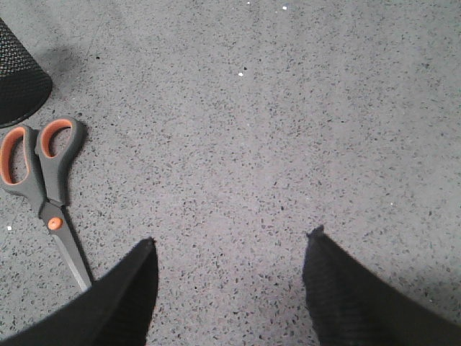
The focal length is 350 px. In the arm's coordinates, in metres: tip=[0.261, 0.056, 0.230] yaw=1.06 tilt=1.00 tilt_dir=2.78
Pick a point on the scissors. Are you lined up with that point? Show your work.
Scissors: pixel (42, 185)
Where the gripper would land if lowered vertically: (278, 329)
Gap right in the picture ≈ -0.180 m
Gap up in the picture ≈ 0.118 m
Picture right, in the arm's axes = (cos(yaw), sin(yaw)) = (cos(1.06), sin(1.06)) = (0.489, 0.872)
Picture up, in the arm's axes = (-sin(yaw), cos(yaw)) = (-0.872, 0.489)
Move = gap right * picture right + gap up * picture up = -0.180 * (0.489, 0.872) + 0.118 * (-0.872, 0.489) = (-0.191, -0.099) m
Target = tip + move = (0.261, 0.056) + (-0.191, -0.099) = (0.070, -0.043) m
Distance to move = sqrt((-0.191)^2 + (-0.099)^2) = 0.215 m
Lined up (within 0.02 m)? 0.215 >= 0.02, so no
